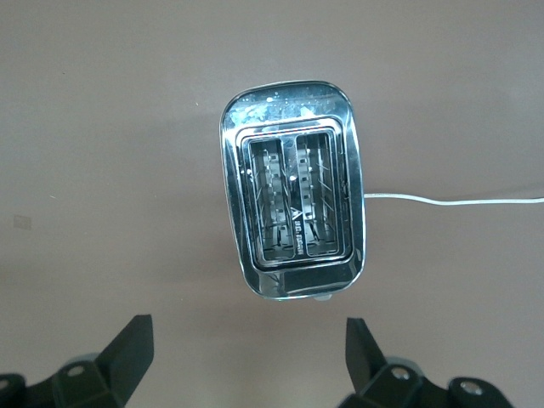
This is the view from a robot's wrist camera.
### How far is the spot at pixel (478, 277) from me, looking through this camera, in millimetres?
approx. 584 millimeters

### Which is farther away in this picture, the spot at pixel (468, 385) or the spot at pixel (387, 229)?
the spot at pixel (387, 229)

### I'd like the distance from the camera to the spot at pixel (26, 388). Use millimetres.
approx. 109 millimeters

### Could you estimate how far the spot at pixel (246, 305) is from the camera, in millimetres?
approx. 591 millimeters

